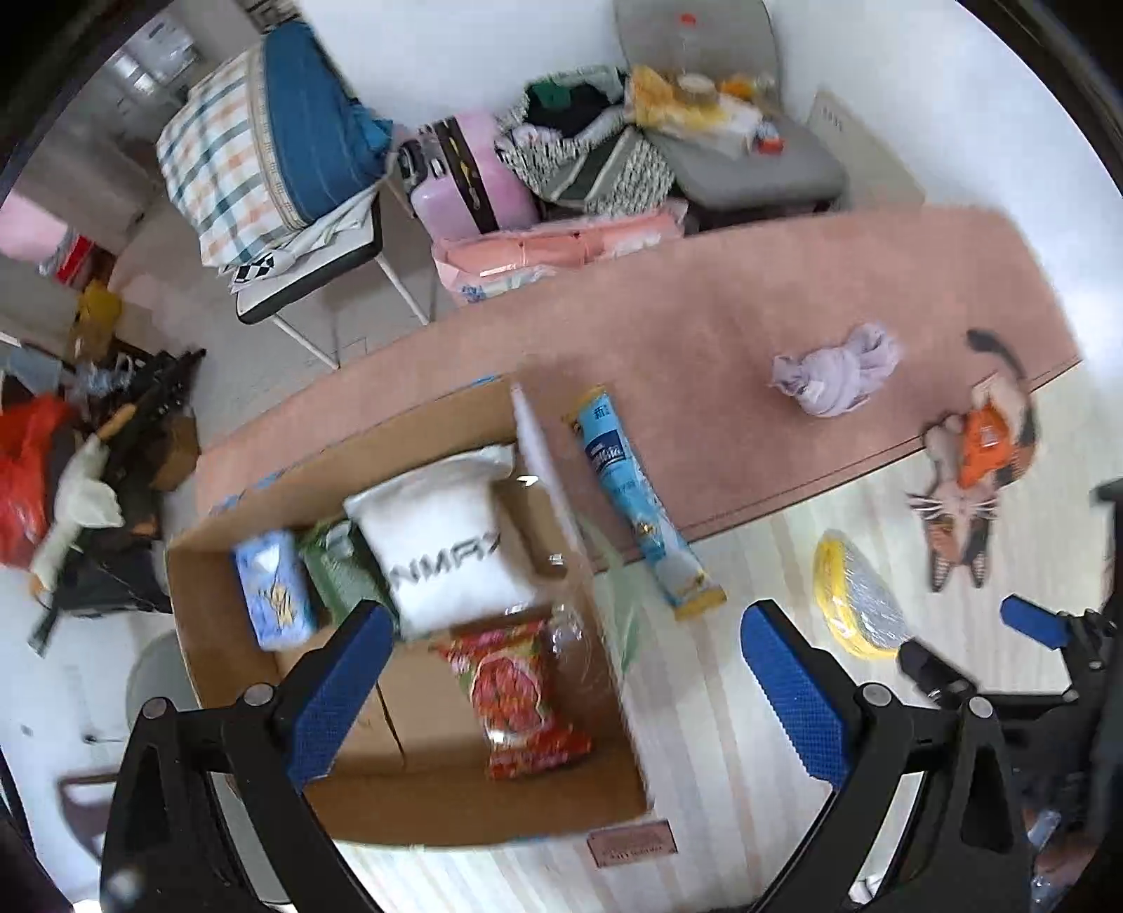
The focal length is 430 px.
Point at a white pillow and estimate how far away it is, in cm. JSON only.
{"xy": [450, 553], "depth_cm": 24.8}
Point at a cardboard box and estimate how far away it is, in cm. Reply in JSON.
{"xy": [407, 781], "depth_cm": 26.8}
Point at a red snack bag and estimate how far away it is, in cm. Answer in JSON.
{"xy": [497, 667], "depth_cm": 26.1}
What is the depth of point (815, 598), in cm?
27.2
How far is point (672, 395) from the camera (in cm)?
30.7
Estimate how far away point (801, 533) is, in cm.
28.1
